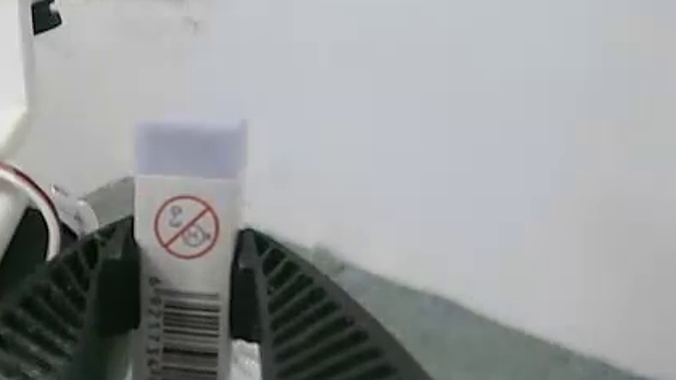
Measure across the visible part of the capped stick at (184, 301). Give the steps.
Physical size: about 1.5 cm
Opposite edges: (141, 299), (229, 305)
Size in pixels = sqrt((229 - 141)^2 + (305 - 299)^2) = 88 px
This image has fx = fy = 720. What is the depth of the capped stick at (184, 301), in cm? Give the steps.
Depth = focal length * physical size / size in pixels = 720 * 1.5 / 88 = 12.3 cm
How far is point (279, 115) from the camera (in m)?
0.580
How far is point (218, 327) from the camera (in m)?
0.121
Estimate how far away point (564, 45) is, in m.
0.413
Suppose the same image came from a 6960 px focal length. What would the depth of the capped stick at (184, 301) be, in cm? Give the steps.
Depth = focal length * physical size / size in pixels = 6960 * 1.5 / 88 = 118.6 cm
